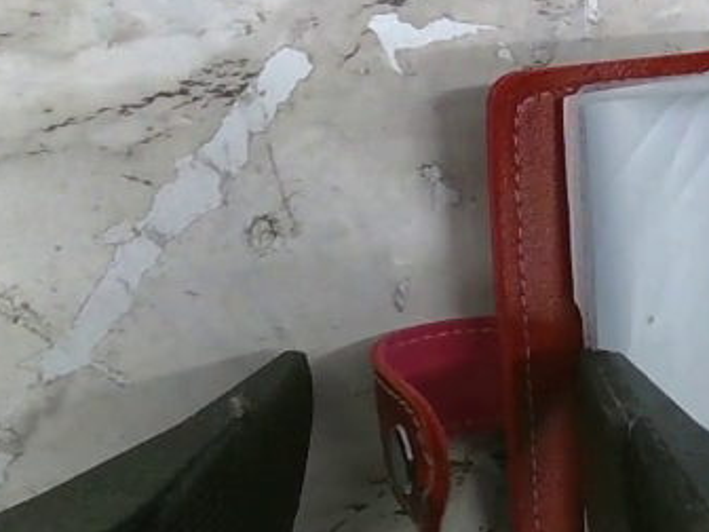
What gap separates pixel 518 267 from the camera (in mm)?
149

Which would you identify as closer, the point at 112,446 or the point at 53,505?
the point at 53,505

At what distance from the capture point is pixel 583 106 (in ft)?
0.466

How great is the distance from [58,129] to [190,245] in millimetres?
26

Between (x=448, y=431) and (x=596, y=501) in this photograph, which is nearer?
(x=596, y=501)

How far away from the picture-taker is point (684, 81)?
0.146 meters

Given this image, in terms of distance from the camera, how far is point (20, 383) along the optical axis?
0.484 ft

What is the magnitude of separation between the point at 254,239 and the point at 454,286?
0.035 m

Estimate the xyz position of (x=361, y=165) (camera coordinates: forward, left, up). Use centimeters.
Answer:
(15.1, -0.2, 1.6)

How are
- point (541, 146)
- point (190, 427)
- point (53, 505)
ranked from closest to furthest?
1. point (53, 505)
2. point (190, 427)
3. point (541, 146)

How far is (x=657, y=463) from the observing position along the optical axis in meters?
0.091

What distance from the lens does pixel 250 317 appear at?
152 millimetres

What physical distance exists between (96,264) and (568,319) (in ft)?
0.248

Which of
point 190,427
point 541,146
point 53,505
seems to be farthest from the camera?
point 541,146

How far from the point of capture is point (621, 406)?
111 mm

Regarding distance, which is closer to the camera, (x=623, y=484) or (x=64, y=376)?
(x=623, y=484)

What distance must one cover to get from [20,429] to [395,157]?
7.2 centimetres

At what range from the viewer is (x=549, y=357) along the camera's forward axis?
153 mm

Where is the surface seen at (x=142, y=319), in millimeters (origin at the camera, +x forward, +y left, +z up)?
(149, 32, -8)

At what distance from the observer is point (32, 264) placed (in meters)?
0.145

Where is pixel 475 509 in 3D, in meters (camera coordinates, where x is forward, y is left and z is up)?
(0.167, -0.023, -0.045)

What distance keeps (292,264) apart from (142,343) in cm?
2.6

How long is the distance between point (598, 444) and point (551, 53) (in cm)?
6.9
